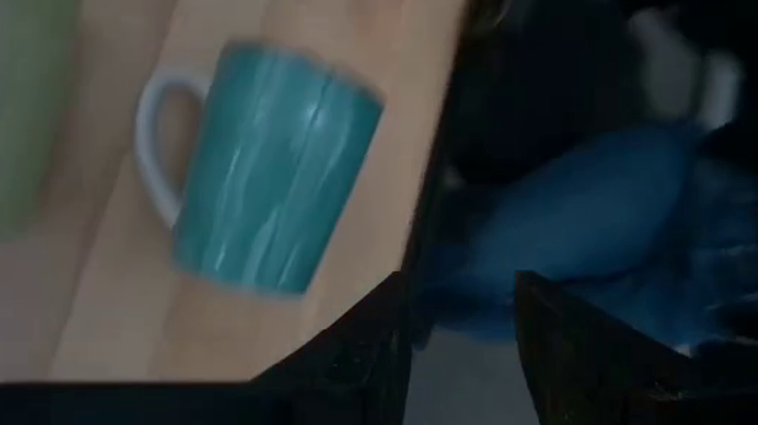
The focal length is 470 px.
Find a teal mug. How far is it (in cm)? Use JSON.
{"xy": [272, 164], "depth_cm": 23.5}
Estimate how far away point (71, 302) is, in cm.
25.8
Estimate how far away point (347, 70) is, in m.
0.343
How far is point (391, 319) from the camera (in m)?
0.080
